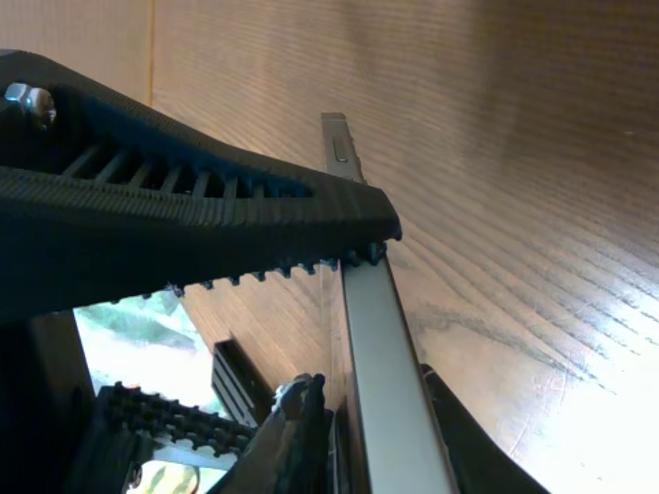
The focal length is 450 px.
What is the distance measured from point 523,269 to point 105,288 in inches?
7.14

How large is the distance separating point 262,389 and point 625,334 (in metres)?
0.349

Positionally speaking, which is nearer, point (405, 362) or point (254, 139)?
point (405, 362)

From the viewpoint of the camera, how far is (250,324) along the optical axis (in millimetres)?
457

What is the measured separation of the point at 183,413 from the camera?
0.450 ft

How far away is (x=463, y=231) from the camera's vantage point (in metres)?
0.223

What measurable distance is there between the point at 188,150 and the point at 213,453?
0.091 metres

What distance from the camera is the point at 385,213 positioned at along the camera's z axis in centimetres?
8.0

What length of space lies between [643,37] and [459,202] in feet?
0.327

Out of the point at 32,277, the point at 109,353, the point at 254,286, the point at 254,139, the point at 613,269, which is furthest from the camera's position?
the point at 109,353

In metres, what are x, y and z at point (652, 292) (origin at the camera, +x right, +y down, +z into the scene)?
(0.117, 0.017, 0.155)

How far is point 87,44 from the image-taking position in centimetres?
60.3

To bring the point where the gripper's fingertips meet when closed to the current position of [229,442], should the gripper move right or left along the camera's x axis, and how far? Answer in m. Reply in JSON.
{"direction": "left", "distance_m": 0.033}

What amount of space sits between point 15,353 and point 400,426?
8.9 cm

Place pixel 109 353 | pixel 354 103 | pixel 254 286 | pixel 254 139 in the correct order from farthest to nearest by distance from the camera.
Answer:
pixel 109 353
pixel 254 286
pixel 254 139
pixel 354 103

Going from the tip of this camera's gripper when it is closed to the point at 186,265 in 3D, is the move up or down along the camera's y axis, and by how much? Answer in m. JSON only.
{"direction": "up", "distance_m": 0.032}

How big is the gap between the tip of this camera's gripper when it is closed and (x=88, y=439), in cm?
8.2

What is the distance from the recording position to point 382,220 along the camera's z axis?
7.8 cm

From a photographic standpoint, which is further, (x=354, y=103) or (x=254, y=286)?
(x=254, y=286)

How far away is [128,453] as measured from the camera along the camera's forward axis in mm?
127

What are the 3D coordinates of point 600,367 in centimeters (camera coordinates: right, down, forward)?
(10.8, 4.8, 17.2)

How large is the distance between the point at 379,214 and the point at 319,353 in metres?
0.288

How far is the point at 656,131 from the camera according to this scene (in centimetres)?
14.9

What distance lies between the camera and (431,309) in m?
0.246

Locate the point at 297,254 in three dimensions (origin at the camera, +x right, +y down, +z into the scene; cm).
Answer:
(-0.5, 0.1, 7.2)

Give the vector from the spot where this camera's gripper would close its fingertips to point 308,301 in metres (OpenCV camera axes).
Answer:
(-0.020, 0.009, 0.262)

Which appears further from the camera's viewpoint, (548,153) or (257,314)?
(257,314)
